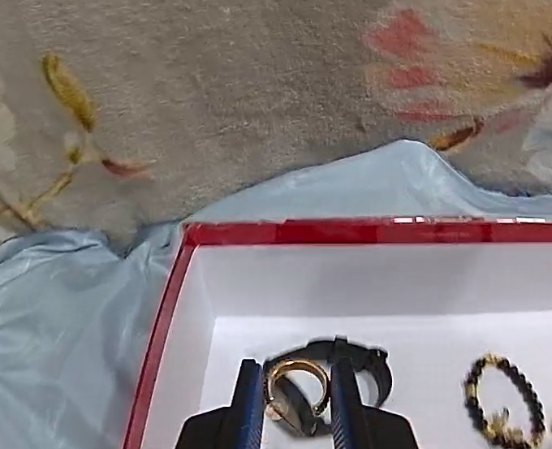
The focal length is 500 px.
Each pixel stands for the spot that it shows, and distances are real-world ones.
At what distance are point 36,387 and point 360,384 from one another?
0.226 m

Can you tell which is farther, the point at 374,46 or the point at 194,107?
the point at 194,107

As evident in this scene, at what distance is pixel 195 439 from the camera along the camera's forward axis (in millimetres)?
88

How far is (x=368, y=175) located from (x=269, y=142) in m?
0.081

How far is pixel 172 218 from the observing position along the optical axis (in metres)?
0.432

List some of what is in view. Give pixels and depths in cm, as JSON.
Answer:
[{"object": "red box", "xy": [417, 230], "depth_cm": 29.9}]

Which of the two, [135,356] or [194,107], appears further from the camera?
[194,107]

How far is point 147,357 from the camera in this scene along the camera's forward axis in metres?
0.234

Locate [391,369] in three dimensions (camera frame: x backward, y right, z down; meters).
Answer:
(-0.317, 0.077, 0.097)

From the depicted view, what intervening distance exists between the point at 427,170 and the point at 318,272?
11.6 cm

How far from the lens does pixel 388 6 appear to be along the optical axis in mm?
292

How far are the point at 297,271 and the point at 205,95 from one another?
0.465 feet

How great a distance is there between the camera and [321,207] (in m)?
0.373

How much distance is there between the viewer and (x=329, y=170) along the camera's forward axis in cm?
38.1

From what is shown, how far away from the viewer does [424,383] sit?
1.004 ft

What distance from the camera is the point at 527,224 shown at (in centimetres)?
28.9

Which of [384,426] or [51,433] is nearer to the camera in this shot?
[384,426]

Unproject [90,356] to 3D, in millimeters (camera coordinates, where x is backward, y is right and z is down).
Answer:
(-323, -130, 90)
